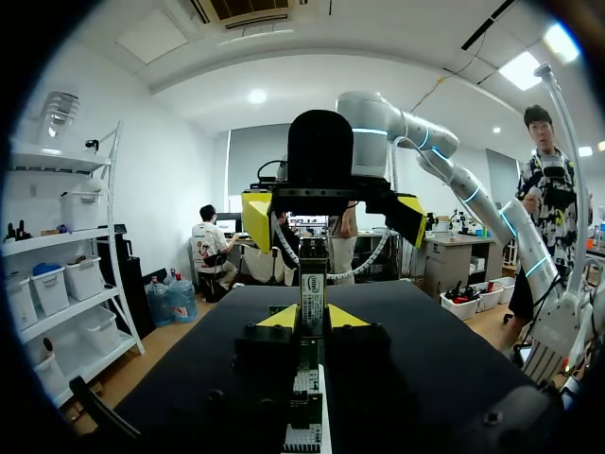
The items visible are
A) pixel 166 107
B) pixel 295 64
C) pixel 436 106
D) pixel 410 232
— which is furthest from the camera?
pixel 436 106

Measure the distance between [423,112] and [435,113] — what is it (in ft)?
0.708

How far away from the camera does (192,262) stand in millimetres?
2578

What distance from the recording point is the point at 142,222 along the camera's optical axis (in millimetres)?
1607

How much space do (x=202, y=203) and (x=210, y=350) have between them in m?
3.099

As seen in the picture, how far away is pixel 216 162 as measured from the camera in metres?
3.117

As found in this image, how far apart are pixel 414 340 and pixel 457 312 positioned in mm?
1564

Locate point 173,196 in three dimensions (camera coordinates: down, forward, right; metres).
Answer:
(-0.467, 2.161, -1.844)

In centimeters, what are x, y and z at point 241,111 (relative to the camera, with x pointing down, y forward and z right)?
(-174.5, 238.1, -102.1)

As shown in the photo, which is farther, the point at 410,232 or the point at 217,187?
the point at 217,187

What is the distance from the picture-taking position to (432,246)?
1.827m

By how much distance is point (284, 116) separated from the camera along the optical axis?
8.980 ft

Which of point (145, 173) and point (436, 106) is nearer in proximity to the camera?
point (145, 173)

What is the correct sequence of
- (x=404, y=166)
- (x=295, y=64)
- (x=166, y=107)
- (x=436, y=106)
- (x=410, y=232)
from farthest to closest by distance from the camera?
(x=404, y=166), (x=436, y=106), (x=166, y=107), (x=295, y=64), (x=410, y=232)

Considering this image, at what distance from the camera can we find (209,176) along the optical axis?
3041mm

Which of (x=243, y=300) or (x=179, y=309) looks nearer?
(x=243, y=300)

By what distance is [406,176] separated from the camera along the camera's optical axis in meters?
2.946

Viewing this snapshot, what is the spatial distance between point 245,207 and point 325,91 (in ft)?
8.572

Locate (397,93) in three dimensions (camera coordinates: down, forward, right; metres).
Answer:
(-1.775, 1.930, 1.101)

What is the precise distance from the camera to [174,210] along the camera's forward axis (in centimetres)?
219.7

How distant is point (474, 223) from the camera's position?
2.256 meters

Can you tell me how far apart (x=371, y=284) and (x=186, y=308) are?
1.792 m

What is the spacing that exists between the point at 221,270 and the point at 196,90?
2194 mm
